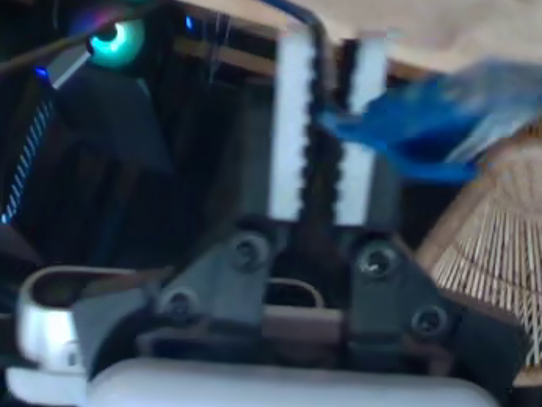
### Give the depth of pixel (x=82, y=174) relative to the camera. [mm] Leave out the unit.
2143

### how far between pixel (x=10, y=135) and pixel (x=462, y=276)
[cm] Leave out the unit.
101.0

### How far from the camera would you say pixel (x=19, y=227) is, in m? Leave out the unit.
1.844

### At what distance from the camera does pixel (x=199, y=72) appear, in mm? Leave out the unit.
2071

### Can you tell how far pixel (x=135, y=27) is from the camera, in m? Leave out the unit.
1.616

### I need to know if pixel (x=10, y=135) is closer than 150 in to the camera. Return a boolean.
True

